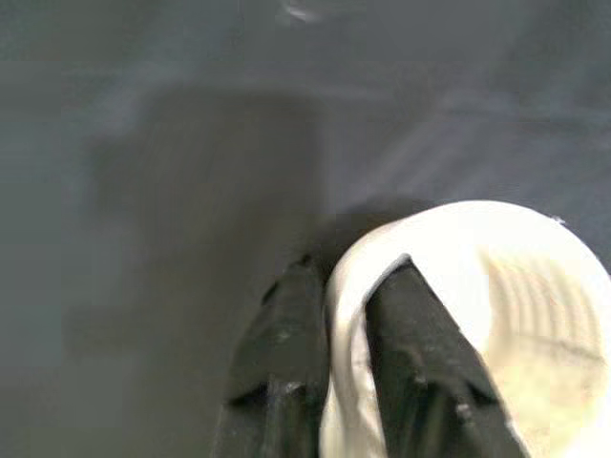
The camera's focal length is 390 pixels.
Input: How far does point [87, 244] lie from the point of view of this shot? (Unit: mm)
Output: 101 millimeters, roughly.
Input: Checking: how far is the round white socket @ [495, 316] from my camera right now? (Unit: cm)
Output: The camera is 11.9 centimeters from the round white socket @ [495, 316].
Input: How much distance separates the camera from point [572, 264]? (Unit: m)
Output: Estimated at 0.103 meters.
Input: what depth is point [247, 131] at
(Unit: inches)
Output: Depth: 4.0 inches.
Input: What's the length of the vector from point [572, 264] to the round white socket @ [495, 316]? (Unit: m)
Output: Around 0.027 meters, point to point.
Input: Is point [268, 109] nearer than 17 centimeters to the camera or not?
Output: yes
